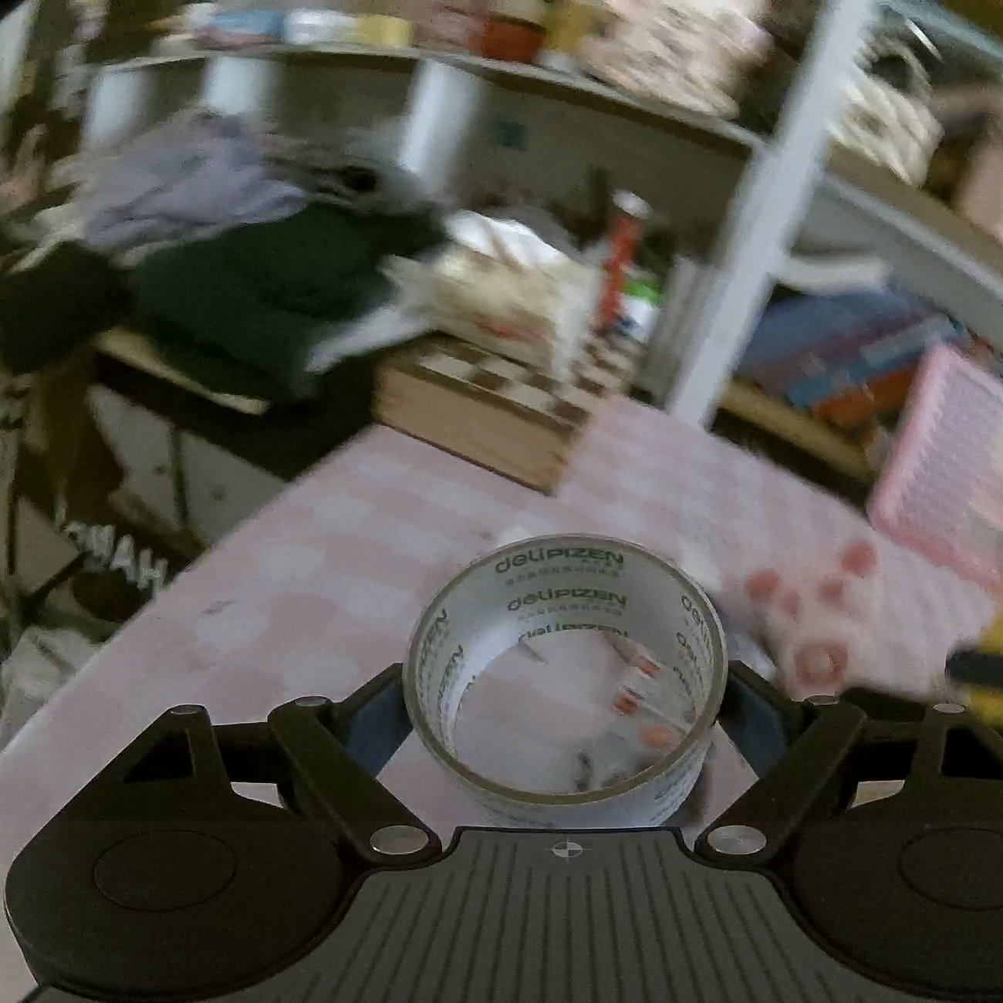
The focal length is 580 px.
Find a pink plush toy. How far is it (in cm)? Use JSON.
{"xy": [814, 614], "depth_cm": 29.4}
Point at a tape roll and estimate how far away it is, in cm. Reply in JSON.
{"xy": [539, 586], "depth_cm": 16.7}
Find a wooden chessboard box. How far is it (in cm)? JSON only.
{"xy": [497, 412], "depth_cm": 37.8}
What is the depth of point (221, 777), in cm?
6.6
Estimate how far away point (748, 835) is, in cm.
6.0
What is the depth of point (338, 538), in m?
0.303
